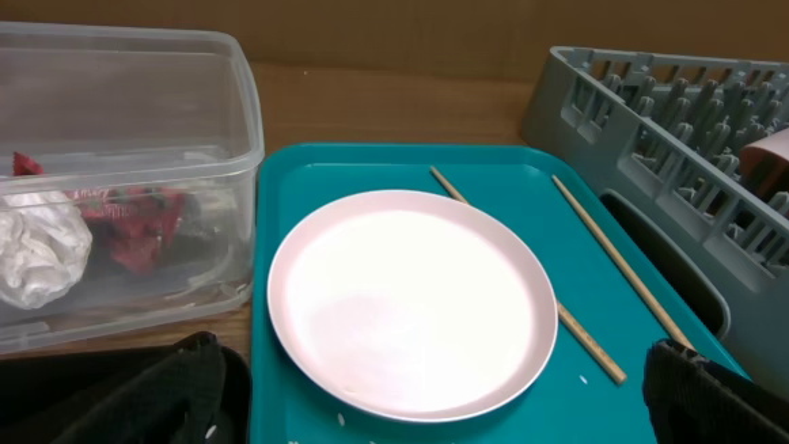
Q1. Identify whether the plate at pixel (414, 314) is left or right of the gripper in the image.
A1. left

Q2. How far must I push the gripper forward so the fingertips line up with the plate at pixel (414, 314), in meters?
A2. 0.154

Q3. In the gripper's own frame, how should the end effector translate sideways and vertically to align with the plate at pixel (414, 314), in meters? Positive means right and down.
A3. (-0.013, 0.120)

